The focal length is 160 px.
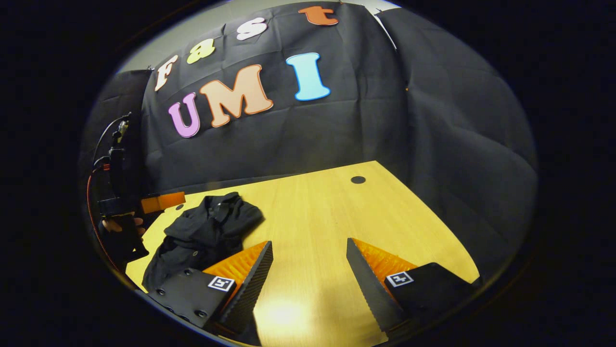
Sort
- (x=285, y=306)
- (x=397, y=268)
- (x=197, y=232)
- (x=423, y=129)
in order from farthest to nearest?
(x=423, y=129), (x=197, y=232), (x=285, y=306), (x=397, y=268)

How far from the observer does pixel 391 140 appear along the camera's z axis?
647 millimetres

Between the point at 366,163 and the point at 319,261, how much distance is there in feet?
1.741

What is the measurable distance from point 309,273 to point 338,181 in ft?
1.257

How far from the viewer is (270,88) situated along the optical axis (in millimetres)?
578

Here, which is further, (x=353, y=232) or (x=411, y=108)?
(x=411, y=108)

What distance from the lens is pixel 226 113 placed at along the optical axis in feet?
2.153

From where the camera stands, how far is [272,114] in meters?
0.649

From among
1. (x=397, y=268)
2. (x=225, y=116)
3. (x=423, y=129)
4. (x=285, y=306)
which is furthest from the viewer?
(x=225, y=116)

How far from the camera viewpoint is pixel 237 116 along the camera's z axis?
0.661m

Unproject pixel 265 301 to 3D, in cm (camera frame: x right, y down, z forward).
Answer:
(-7.0, 22.9, 20.5)

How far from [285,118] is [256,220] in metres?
0.514

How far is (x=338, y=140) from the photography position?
2.219 feet

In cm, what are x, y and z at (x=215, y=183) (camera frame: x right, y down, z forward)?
(-55.1, -3.4, 86.6)

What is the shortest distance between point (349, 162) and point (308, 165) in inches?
7.81

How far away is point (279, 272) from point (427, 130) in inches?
32.70

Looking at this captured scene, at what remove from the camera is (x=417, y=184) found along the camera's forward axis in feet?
2.311

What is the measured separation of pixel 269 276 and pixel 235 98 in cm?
82.6

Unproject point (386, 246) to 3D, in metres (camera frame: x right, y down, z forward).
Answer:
(0.163, 0.130, 0.268)

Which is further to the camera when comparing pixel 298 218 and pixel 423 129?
pixel 423 129

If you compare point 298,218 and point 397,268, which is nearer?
point 397,268

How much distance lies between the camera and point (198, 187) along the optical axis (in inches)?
34.84

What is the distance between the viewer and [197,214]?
51.1 centimetres
